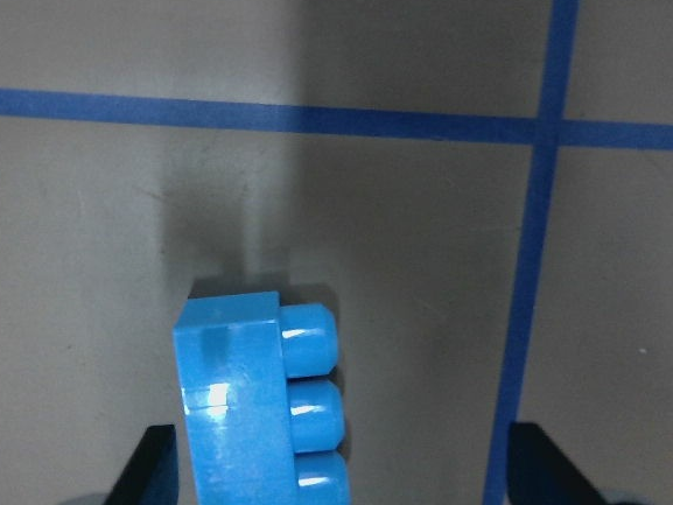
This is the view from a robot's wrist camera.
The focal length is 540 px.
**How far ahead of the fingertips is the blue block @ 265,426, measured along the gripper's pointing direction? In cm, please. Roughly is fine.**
3 cm

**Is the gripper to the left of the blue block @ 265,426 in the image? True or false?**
false

